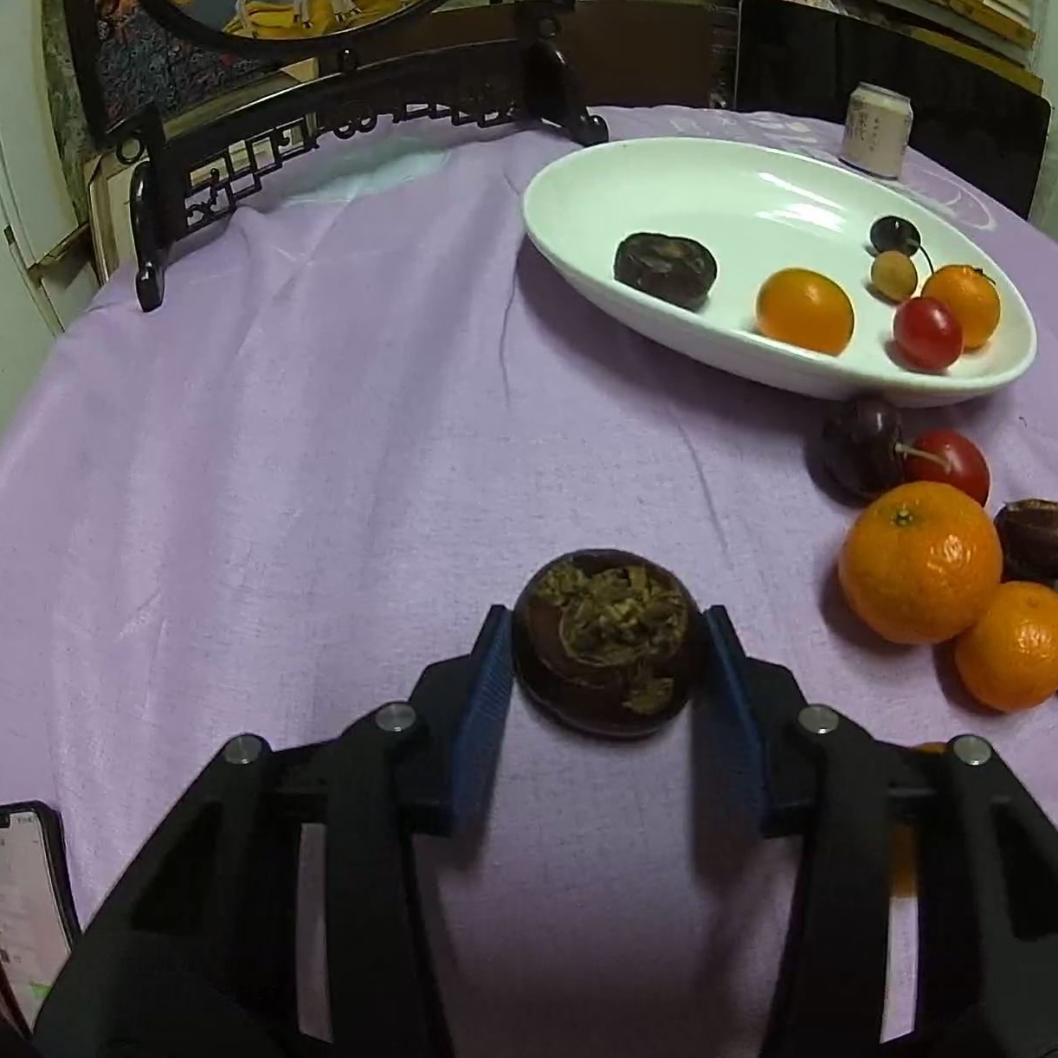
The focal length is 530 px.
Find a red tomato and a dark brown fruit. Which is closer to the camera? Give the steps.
Red tomato: at (958, 466), depth ~ 13.4 cm
Dark brown fruit: at (607, 629), depth ~ 10.4 cm
Compare the depths: 10.4 < 13.4
Closer to the camera: dark brown fruit
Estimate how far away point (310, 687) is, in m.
0.113
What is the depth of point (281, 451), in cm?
16.0
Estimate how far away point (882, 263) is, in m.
0.219
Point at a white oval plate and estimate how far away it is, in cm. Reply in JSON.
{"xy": [770, 211], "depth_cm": 28.6}
